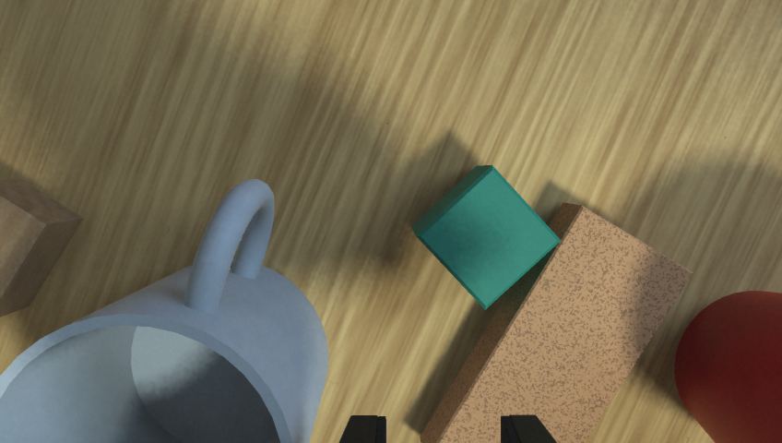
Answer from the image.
- the cube located at (485,233) sideways distance from gripper: Right 2 cm.
- finger alignment to the box located at (562,335): Right 5 cm, then up 1 cm.
- TCP correction for the surface at (196,440): Left 9 cm, then down 4 cm.
- claw tip to the mug located at (175,368) distance: 13 cm.
- jaws-to-surface at (119,197) translation: Left 12 cm, then up 6 cm, then forward 8 cm.
- fingertips to the surface at (383,145): Left 2 cm, then up 8 cm, then forward 9 cm.
- the cube located at (485,233) depth estimate: 20 cm.
